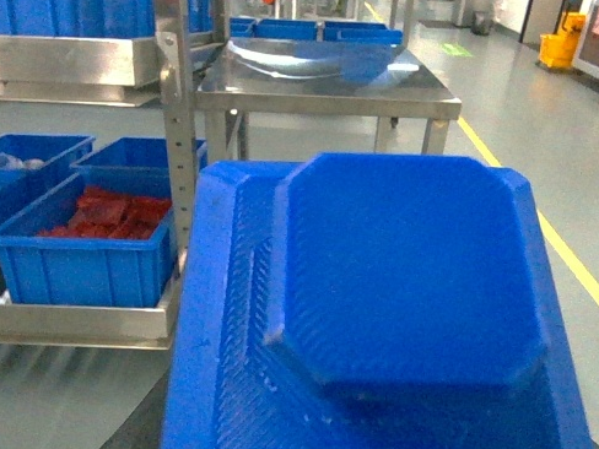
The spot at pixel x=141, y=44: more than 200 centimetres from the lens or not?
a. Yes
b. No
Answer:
b. No
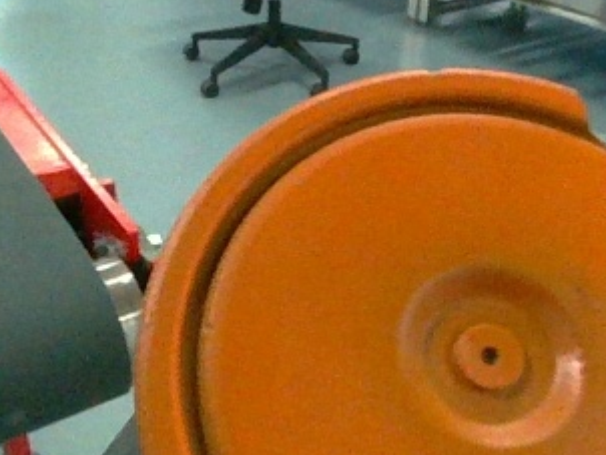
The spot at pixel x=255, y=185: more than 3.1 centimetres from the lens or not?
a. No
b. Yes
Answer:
b. Yes
